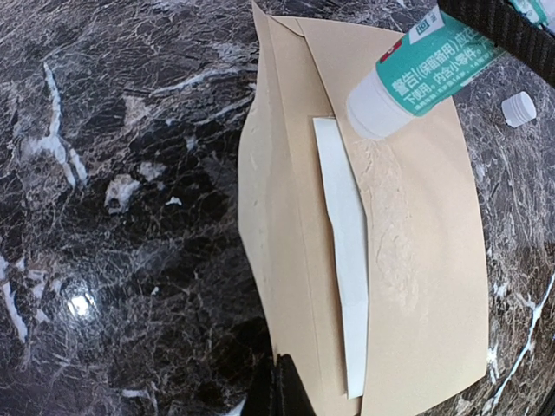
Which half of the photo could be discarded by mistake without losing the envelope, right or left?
Left.
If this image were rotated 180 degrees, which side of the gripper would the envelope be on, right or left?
Left.
